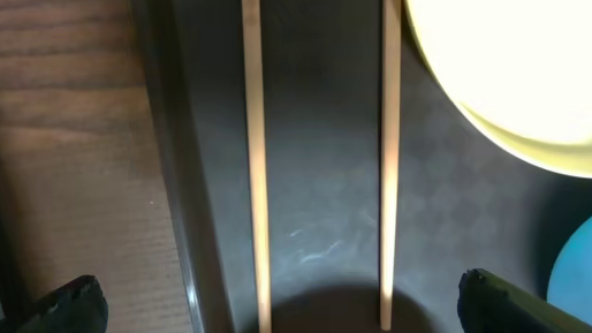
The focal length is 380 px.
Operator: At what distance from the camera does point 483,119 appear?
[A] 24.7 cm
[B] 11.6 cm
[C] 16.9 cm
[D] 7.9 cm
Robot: [C] 16.9 cm
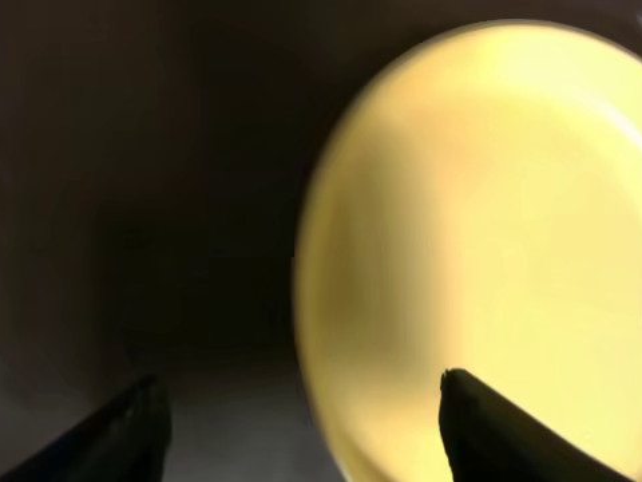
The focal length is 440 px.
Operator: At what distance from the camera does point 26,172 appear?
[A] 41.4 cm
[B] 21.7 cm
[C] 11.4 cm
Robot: [C] 11.4 cm
